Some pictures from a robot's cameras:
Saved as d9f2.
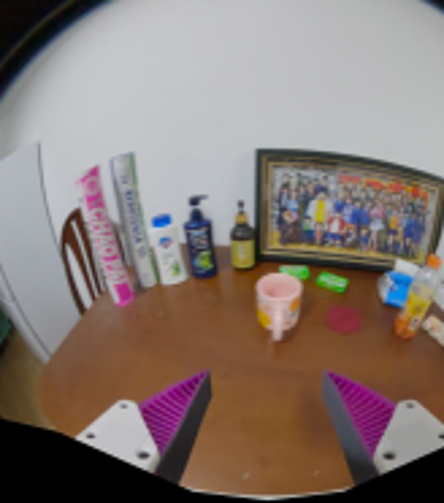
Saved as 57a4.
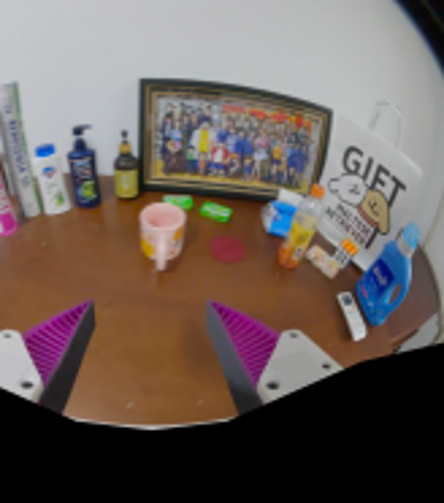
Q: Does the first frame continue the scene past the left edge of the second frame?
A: yes
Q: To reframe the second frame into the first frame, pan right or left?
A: left
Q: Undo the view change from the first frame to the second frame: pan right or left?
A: left
